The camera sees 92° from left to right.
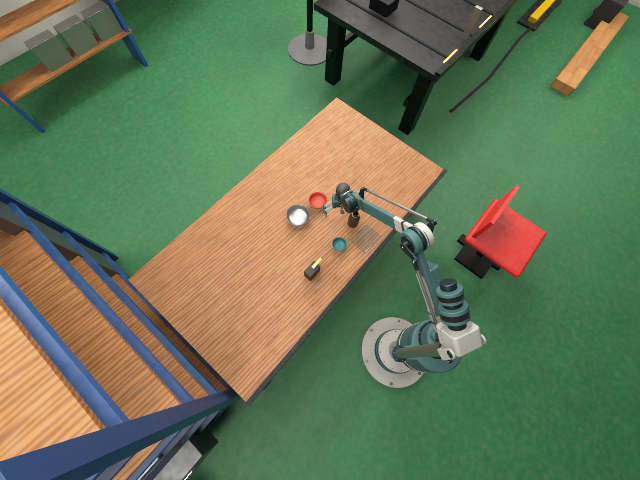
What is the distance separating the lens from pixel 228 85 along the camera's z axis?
3.710 meters

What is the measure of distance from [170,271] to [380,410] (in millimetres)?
1929

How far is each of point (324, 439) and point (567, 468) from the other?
1877 millimetres

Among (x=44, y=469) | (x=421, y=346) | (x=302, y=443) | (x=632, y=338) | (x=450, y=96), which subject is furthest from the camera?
(x=450, y=96)

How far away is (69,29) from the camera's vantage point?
9.924 ft

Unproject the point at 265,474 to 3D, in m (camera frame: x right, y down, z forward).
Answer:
(-0.405, 1.741, 2.308)

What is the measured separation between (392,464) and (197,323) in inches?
71.27

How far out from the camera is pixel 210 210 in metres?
2.298

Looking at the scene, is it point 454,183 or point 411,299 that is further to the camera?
point 454,183

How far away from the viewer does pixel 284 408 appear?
247.2 cm

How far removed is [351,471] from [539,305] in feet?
7.120

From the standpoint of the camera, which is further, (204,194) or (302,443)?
(204,194)

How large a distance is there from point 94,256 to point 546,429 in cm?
382.9

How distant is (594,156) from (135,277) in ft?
15.454

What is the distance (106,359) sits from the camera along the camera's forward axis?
1.509m

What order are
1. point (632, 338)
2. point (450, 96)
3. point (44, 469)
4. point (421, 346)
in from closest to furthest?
point (44, 469) < point (421, 346) < point (632, 338) < point (450, 96)

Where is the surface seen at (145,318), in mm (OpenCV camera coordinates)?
(-1149, 517, 2047)

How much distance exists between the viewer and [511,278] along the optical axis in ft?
9.634

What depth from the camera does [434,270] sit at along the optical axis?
55.56 inches

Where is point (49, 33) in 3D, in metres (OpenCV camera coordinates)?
(-2.590, -1.977, 2.977)

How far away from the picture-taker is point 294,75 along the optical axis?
3806mm

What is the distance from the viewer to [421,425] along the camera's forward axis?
8.073 ft
